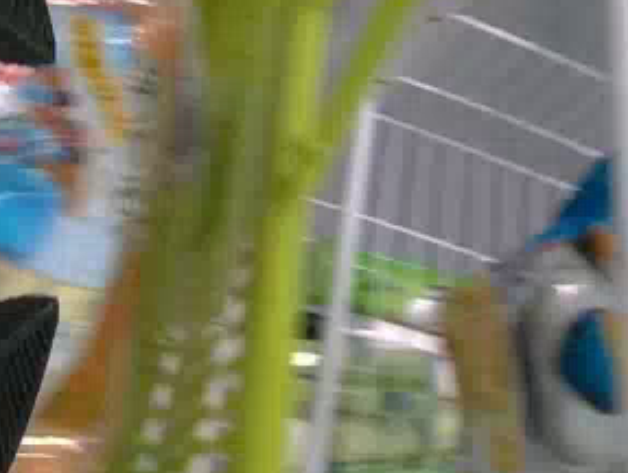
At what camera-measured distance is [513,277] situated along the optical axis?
1.665 feet

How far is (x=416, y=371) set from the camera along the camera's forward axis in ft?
2.624

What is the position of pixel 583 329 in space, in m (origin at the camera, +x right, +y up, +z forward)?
(0.142, -0.049, 0.451)

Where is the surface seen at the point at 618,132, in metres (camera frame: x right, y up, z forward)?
(0.105, 0.036, 0.292)

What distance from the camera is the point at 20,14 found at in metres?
0.156

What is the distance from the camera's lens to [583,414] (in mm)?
438

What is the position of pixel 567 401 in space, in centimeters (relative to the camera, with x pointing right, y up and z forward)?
(13.2, -8.6, 44.7)

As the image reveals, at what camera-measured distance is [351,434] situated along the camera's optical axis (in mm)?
766

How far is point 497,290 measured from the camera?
51.4cm

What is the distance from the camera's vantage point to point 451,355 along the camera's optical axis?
21.34 inches

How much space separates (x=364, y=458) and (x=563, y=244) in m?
0.342

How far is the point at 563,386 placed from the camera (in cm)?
45.1

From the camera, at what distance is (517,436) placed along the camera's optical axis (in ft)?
1.545
